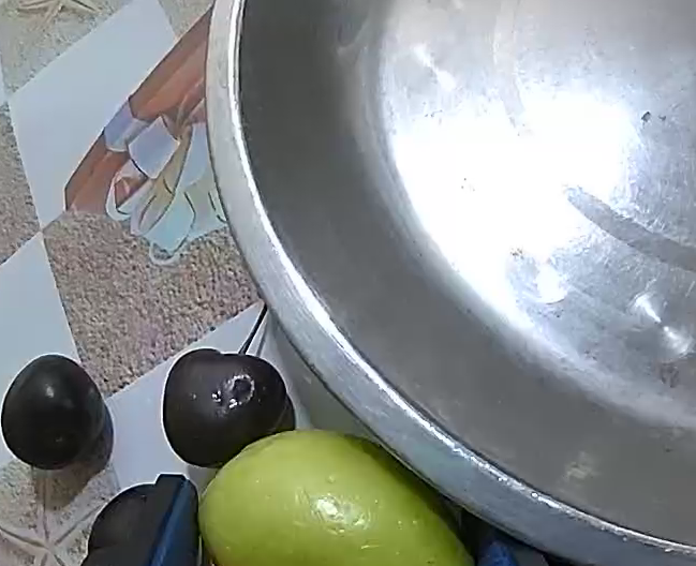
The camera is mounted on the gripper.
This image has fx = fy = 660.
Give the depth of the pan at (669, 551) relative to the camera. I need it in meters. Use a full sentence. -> The distance from the camera to the pan at (669, 551) is 0.085 m.
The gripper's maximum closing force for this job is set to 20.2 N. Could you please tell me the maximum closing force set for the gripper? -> 20.2 N
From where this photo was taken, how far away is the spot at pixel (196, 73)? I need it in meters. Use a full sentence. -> The spot at pixel (196, 73) has a depth from the camera of 0.182 m.
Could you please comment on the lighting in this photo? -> Bright light creates a strong, washed-out glare on the shiny metal at the upper right.
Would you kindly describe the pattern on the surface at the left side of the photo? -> White and sandy-textured diamond checks with printed pictures
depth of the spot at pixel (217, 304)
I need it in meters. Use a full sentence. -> The spot at pixel (217, 304) is at a depth of 0.160 m.
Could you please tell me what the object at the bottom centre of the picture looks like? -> A smooth yellow-green fruit
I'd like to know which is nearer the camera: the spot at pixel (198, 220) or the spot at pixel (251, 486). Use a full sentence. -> Comparing the spot at pixel (198, 220) with the spot at pixel (251, 486), the nearer to the camera is the spot at pixel (251, 486).
